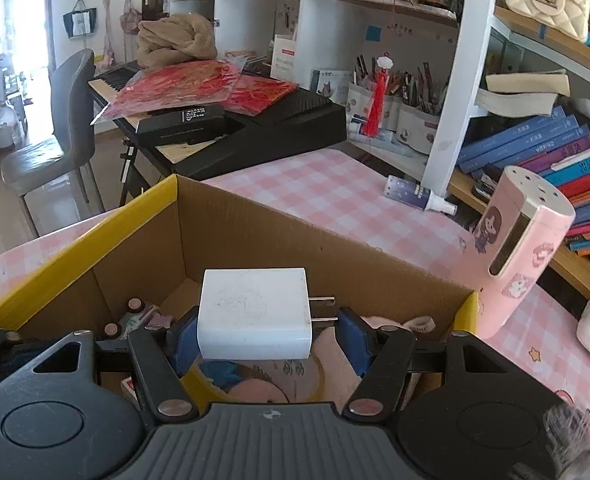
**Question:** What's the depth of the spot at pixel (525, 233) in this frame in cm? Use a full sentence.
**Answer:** The distance between the camera and the spot at pixel (525, 233) comes out to 21.0 cm.

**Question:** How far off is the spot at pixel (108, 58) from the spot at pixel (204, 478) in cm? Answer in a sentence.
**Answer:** Measured in 3D, the distance from the spot at pixel (204, 478) to the spot at pixel (108, 58) is 249.6 cm.

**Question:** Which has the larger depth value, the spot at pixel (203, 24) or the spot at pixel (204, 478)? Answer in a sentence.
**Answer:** Of the pair the spot at pixel (203, 24) and the spot at pixel (204, 478), the one farther out is the spot at pixel (203, 24).

